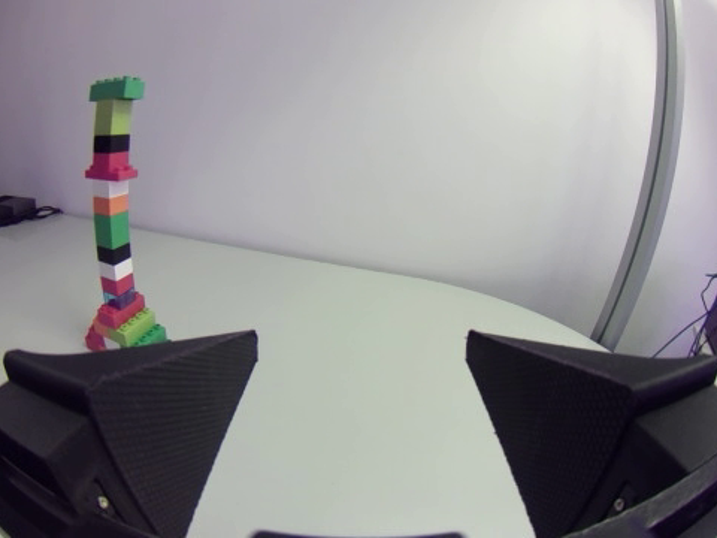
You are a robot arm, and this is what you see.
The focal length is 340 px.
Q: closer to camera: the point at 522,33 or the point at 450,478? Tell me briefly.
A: The point at 450,478, it seems.
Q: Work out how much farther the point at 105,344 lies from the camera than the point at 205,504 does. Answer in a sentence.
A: Depth difference is 12.3 centimetres.
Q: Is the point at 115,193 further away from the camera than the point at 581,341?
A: Nope
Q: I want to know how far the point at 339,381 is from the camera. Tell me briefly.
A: Around 41.5 centimetres.
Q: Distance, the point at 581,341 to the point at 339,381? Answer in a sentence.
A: It comes to 50.6 centimetres.
